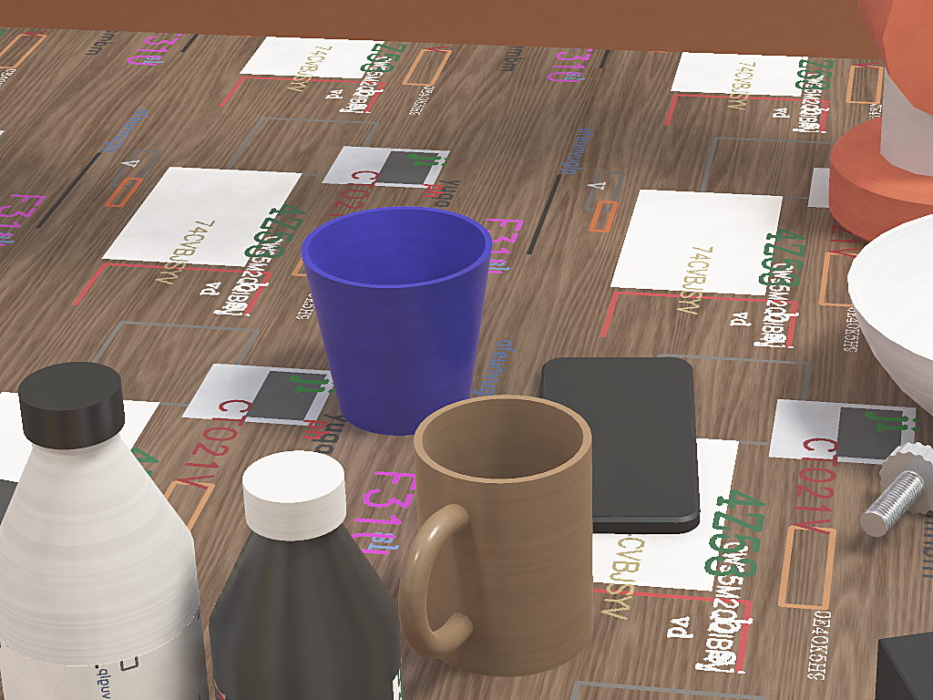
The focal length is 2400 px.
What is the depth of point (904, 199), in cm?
118.8
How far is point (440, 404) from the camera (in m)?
1.05
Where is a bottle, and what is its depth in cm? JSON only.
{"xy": [93, 557], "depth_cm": 70.1}
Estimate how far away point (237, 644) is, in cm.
71.1
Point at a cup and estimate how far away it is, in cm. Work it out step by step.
Position in the image: (399, 327)
Edge pixels: (323, 338), (484, 298)
Apparent size = sqrt((484 - 323)^2 + (338 - 298)^2) = 166 px
Real size: about 7.2 cm
Depth = focal length * real size / apparent size = 2400 * 7.2 / 166 = 104.1 cm
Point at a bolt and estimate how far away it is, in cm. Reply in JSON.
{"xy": [901, 488], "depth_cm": 96.8}
